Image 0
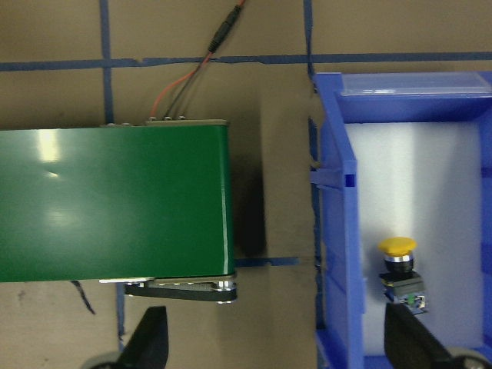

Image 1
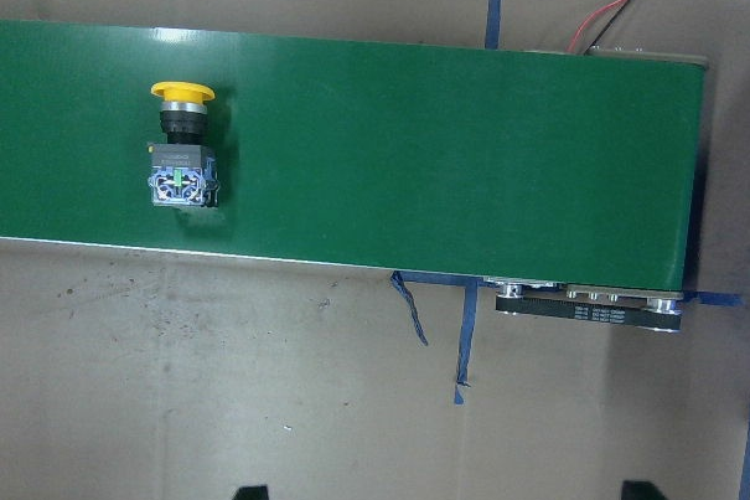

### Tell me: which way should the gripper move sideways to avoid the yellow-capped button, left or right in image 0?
left

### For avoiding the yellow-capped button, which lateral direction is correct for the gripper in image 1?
right

